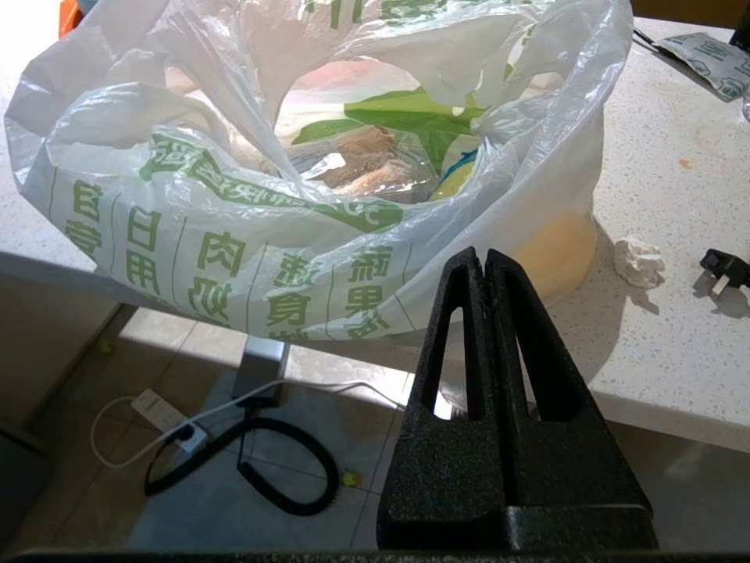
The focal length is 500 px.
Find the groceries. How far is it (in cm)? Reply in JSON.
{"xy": [375, 156], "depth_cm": 46.2}
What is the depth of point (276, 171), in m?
0.397
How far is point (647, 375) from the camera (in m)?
0.364
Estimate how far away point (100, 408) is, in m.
1.246
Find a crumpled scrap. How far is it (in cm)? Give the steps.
Location: (637, 260)
Edges: (613, 258), (664, 266)
Size in the image = √((664 - 613)² + (266 - 258)²) = 52 px
Physical size ≈ 4.1 cm
Distance = focal length × physical size / size in the image = 500 × 4.1 / 52 = 39.4 cm
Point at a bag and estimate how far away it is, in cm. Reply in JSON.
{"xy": [250, 195], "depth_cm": 33.1}
